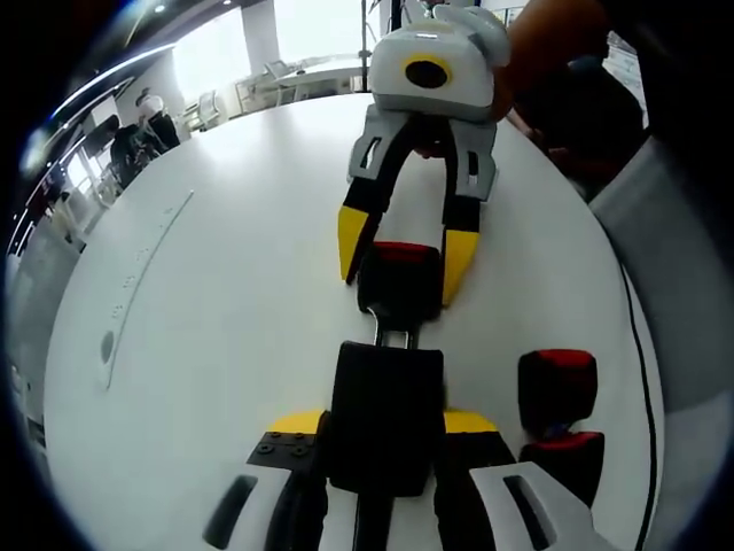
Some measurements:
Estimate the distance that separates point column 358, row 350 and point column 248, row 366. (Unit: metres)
Roughly 0.084 metres
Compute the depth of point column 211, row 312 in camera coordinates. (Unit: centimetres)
Roughly 16.2 centimetres
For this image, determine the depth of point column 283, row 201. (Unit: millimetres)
Roughly 225 millimetres
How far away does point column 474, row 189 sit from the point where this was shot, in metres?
Roughly 0.136 metres
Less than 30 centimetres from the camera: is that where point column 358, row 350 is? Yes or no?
Yes
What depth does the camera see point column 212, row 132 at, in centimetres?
Roughly 46.5 centimetres
